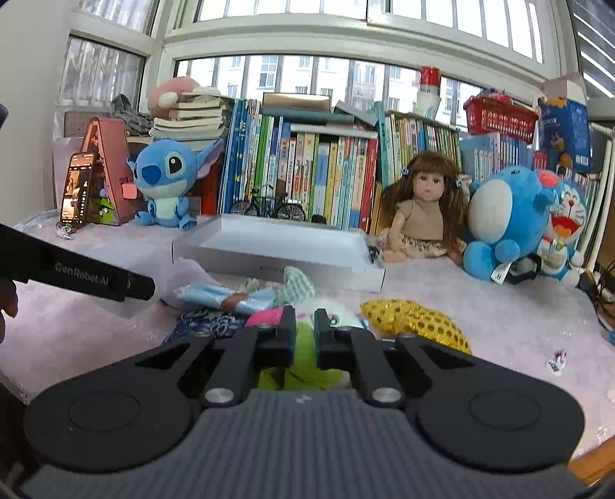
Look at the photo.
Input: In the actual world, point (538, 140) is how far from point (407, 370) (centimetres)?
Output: 93.7
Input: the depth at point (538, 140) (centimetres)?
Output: 61.0
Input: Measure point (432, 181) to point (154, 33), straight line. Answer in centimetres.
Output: 102.3
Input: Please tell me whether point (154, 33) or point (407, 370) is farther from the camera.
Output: point (154, 33)
